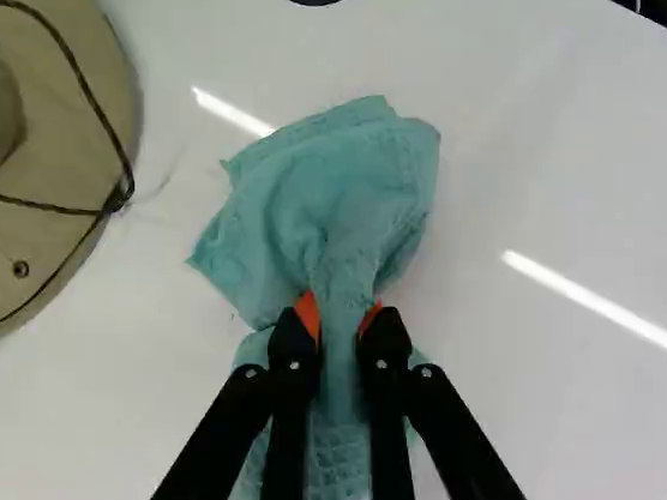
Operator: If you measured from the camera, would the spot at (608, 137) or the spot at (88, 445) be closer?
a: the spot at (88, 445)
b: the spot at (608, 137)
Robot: a
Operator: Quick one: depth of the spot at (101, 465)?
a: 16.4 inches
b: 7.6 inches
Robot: b
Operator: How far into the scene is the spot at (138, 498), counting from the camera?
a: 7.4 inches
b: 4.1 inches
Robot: a
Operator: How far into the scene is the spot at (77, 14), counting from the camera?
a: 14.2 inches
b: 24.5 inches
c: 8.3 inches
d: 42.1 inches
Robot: c
